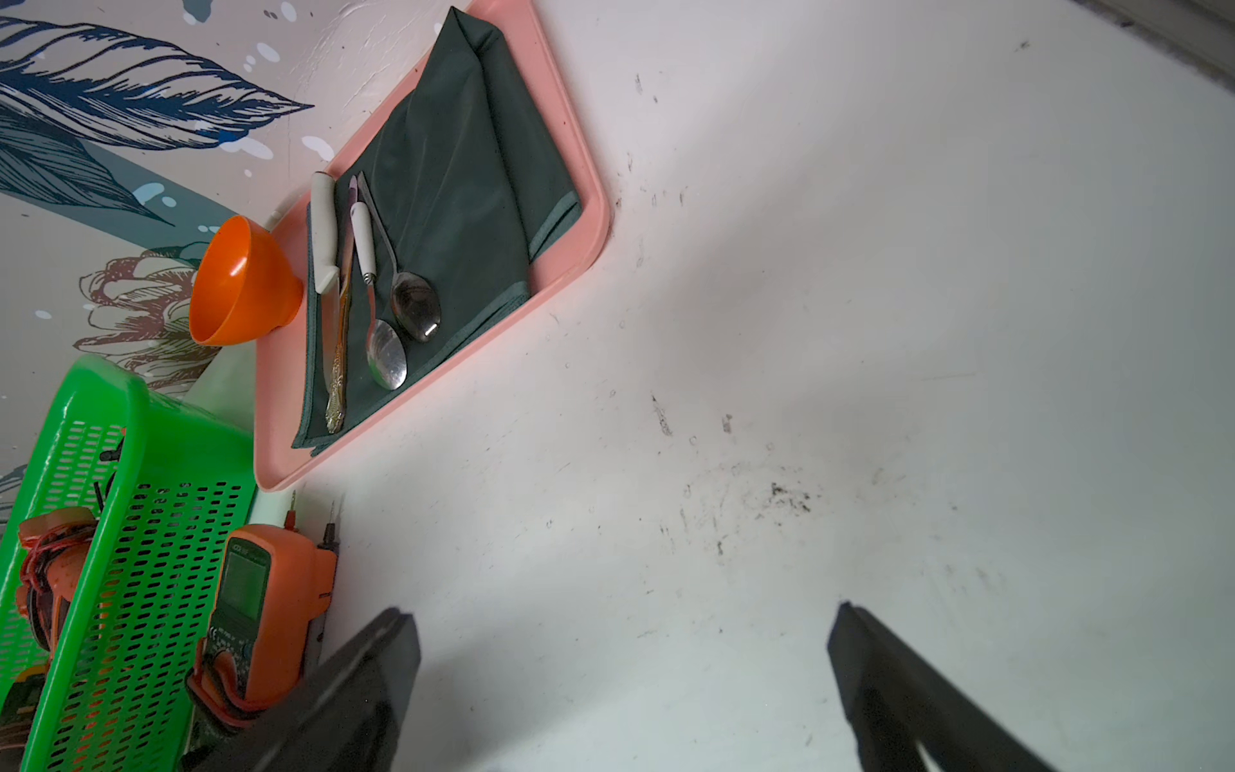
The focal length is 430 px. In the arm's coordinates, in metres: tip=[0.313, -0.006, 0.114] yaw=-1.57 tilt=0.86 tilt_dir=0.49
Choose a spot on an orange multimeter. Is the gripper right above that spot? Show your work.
Orange multimeter: at (276, 577)
Going straight down, the gripper lands at: (741, 572)
Offset right in the image ≈ -0.290 m
Offset up in the image ≈ -0.019 m
Image right, in the arm's axes = (cos(yaw), sin(yaw)) = (cos(-1.57), sin(-1.57)) = (0.001, -1.000)
Image up, in the arm's axes = (-sin(yaw), cos(yaw)) = (1.000, 0.001)
Move = offset right · image right + offset up · image up = -0.290 · (0.001, -1.000) + (-0.019) · (1.000, 0.001) = (-0.019, 0.290) m
New position = tip + move = (0.313, -0.006) + (-0.019, 0.290) = (0.294, 0.284) m
Length of the move = √((-0.019)² + 0.290²) = 0.291 m
Lined up (within 0.02 m)? 0.291 ≥ 0.02, so no
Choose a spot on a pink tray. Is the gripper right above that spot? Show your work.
Pink tray: at (280, 462)
Going straight down, the gripper lands at: (741, 572)
Offset right in the image ≈ -0.399 m
Offset up in the image ≈ 0.057 m
Image right, in the arm's axes = (cos(yaw), sin(yaw)) = (cos(-1.57), sin(-1.57)) = (0.001, -1.000)
Image up, in the arm's axes = (-sin(yaw), cos(yaw)) = (1.000, 0.001)
Move = offset right · image right + offset up · image up = -0.399 · (0.001, -1.000) + 0.057 · (1.000, 0.001) = (0.057, 0.399) m
New position = tip + move = (0.313, -0.006) + (0.057, 0.399) = (0.370, 0.393) m
Length of the move = √(0.057² + 0.399²) = 0.403 m
Lined up (within 0.02 m)? 0.403 ≥ 0.02, so no
